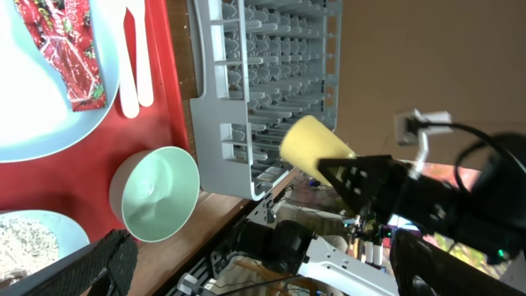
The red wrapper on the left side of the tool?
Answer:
yep
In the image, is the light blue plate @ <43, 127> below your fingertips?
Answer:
Nope.
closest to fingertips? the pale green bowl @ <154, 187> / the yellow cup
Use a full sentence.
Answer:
Among the pale green bowl and the yellow cup, the end effector's fingertips are closer to the yellow cup.
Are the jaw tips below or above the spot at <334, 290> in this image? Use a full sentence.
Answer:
The jaw tips appear above the spot at <334, 290> in the image.
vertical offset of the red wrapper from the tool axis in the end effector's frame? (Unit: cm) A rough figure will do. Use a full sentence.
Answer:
Aligning the fingers with the red wrapper, as seen in the wrist camera, takes a vertical move of 7 centimeters up.
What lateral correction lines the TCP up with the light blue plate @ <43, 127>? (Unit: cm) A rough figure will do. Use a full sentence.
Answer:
The lateral move that lines the hand up with the light blue plate @ <43, 127> is 21 centimeters to the left.
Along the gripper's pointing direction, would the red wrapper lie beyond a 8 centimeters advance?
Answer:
yep
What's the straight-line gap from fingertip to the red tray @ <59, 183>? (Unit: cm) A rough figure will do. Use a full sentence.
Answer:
The Euclidean distance from the gripper fingertips to the red tray is 27 centimeters.
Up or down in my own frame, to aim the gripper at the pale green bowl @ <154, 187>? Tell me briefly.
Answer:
The gripper should go down.
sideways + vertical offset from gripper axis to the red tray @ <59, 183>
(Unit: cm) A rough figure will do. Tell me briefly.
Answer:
Shift 21 centimeters to the left and 8 centimeters down.
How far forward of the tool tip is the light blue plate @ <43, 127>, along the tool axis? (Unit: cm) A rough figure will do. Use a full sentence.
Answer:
The gripper's remaining advance to be level with the light blue plate @ <43, 127> is 16 centimeters.
